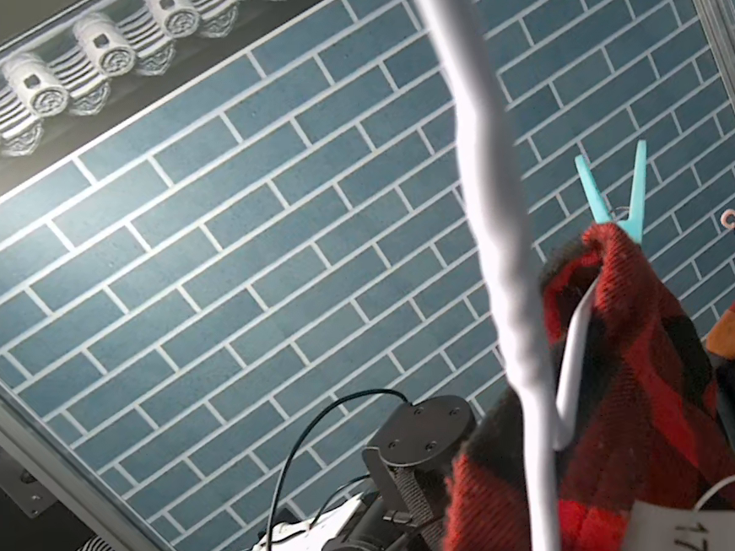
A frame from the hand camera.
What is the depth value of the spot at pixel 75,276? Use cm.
75.9 centimetres
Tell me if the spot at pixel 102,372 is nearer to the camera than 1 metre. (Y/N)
Y
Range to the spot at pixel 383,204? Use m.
0.763 metres
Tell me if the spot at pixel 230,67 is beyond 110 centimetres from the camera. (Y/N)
N
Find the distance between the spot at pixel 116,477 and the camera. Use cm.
79.4 centimetres
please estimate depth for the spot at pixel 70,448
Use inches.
31.0 inches
